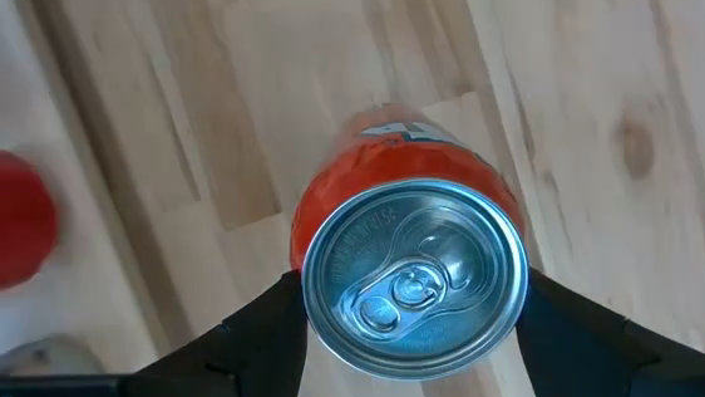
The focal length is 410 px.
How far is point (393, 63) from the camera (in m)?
0.219
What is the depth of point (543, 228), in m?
0.227
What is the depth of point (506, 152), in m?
0.223
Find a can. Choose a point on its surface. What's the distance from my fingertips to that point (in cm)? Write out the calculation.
Where the fingertips would meet: pixel (411, 292), depth ≈ 11.0 cm
Can: pixel (409, 256), depth ≈ 9.4 cm
Forward = object depth - fingertip depth = 9.4 - 11.0 = -1.6 cm
Right of the fingertips ≈ -0.2 cm
Down from the fingertips ≈ -1.1 cm
Total distance = √(forward² + right² + down²) = √((-1.6)² + (-0.2)² + (-1.1)²) = 2.0 cm
